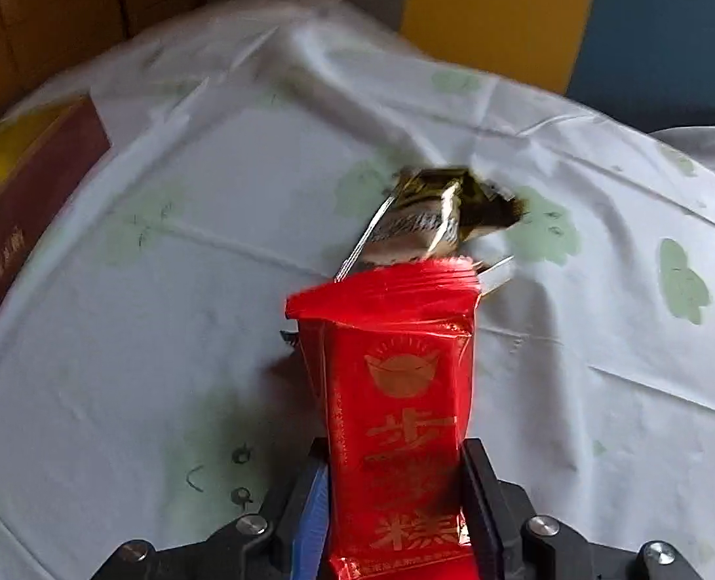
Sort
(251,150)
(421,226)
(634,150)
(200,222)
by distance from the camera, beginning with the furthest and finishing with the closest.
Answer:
1. (634,150)
2. (251,150)
3. (200,222)
4. (421,226)

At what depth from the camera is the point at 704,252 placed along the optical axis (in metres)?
0.195

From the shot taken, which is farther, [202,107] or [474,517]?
[202,107]

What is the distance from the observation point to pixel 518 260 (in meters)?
0.179

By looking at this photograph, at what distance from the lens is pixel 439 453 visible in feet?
0.334

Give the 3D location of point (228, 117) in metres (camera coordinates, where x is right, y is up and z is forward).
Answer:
(-0.097, 0.130, 0.271)

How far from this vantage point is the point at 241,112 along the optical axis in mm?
275

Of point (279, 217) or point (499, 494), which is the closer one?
point (499, 494)

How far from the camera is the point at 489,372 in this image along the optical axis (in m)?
0.146

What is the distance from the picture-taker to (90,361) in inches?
5.85

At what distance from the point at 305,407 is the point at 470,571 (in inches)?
3.12

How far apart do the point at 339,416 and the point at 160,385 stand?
0.083 m

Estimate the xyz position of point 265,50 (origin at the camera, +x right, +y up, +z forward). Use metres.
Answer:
(-0.095, 0.240, 0.343)

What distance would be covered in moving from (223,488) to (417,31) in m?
0.910

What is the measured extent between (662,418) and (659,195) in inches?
7.23

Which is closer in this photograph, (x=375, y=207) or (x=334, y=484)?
(x=334, y=484)

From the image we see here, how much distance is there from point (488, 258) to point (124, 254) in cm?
18.3

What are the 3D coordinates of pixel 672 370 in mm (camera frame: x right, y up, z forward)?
(148, -33, 144)

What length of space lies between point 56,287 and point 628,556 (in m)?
0.261

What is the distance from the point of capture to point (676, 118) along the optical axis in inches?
22.94

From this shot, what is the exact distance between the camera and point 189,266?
181mm

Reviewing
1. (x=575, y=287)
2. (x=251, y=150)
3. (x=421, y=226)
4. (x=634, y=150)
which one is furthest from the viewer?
(x=634, y=150)

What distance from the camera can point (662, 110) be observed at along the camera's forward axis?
592 millimetres
